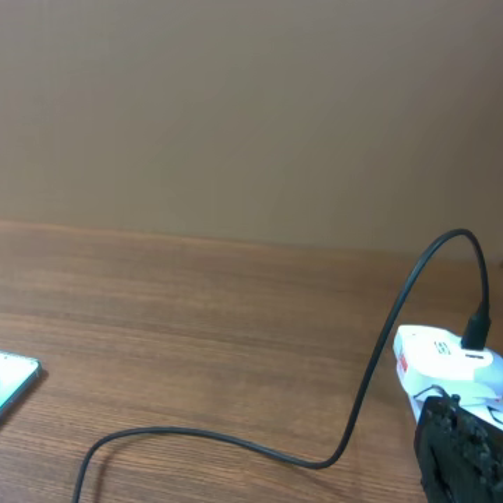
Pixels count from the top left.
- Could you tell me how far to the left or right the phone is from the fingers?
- Left by 6.5in.
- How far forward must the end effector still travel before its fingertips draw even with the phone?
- About 8.7in.
